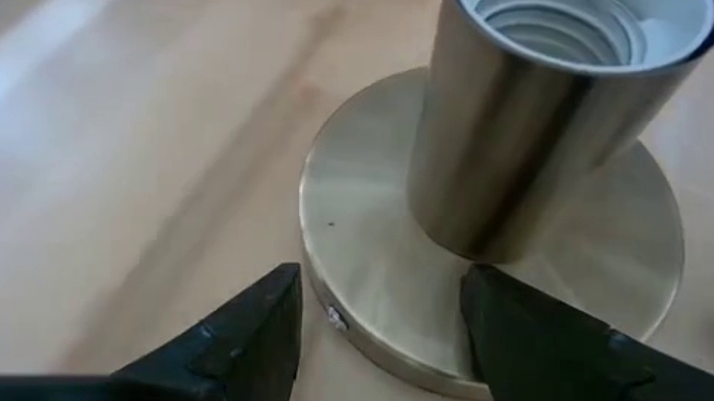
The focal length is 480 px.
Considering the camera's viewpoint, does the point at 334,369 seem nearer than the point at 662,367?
No

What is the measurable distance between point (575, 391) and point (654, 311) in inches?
2.28

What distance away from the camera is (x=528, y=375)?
80 millimetres

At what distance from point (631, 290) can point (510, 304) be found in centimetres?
4.6

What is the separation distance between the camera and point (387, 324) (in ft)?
0.360

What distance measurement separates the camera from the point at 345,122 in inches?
5.58

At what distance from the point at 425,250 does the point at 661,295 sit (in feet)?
0.178

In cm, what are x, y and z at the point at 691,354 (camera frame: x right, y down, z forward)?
(8.7, 4.1, 13.0)

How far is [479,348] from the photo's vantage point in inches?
3.93

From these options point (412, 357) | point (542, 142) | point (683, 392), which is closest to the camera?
point (683, 392)

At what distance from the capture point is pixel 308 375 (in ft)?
0.413

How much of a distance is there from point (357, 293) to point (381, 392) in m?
0.031

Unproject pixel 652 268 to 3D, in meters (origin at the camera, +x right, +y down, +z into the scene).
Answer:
(0.070, 0.016, 0.117)

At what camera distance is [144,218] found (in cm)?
14.8

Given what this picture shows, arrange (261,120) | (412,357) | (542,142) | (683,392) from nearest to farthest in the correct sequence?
(683,392) → (542,142) → (412,357) → (261,120)

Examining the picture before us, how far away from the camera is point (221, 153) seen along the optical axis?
0.161 m

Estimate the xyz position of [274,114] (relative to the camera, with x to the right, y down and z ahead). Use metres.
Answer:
(-0.030, -0.031, 0.170)

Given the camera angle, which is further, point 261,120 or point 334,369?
point 261,120

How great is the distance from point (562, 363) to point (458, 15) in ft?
0.179

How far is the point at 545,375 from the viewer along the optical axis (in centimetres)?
7.5

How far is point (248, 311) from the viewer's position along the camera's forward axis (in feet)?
0.256
